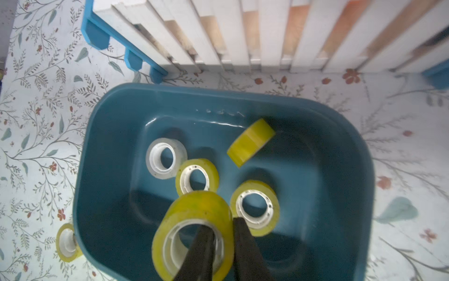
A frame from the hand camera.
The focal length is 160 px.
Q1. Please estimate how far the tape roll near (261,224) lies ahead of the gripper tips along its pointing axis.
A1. 4.2 centimetres

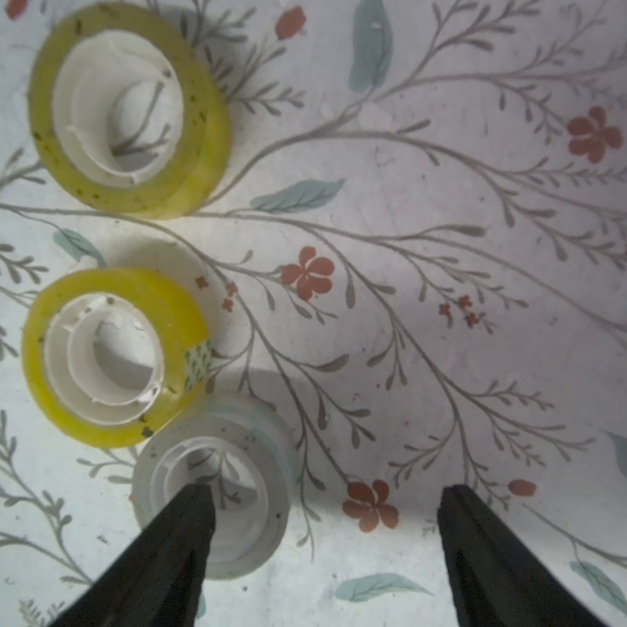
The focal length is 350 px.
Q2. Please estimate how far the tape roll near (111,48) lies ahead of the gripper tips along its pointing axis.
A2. 4.8 centimetres

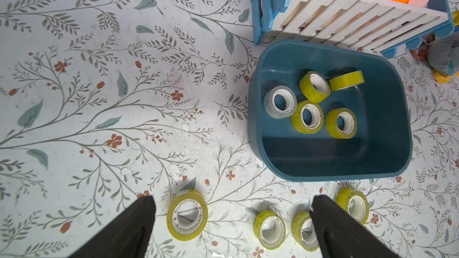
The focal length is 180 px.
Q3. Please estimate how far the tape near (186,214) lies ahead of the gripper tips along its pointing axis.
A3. 7.9 centimetres

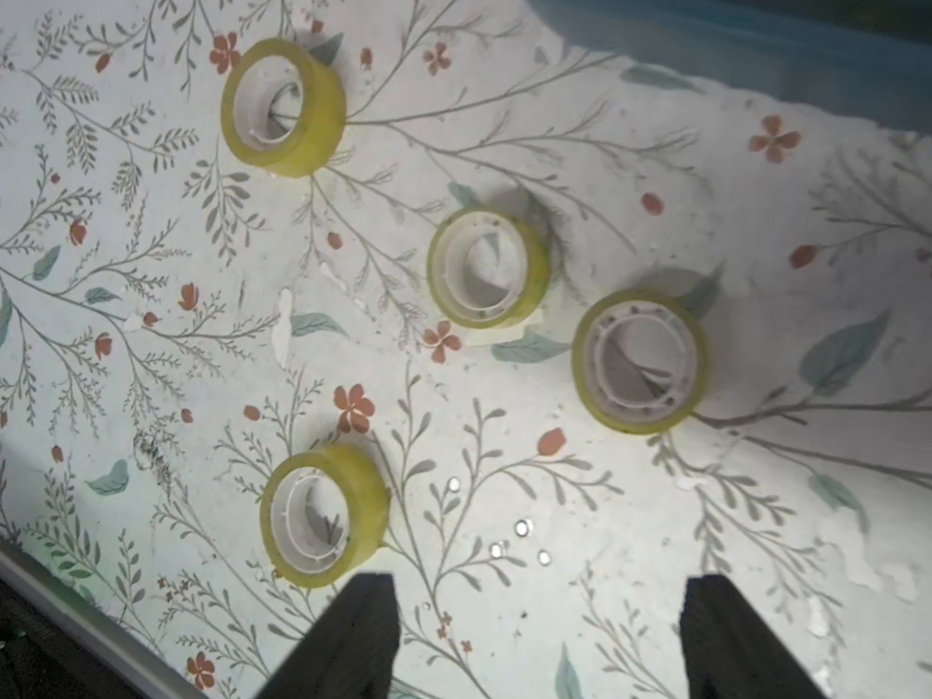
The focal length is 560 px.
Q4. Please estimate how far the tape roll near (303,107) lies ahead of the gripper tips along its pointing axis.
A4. 16.3 centimetres

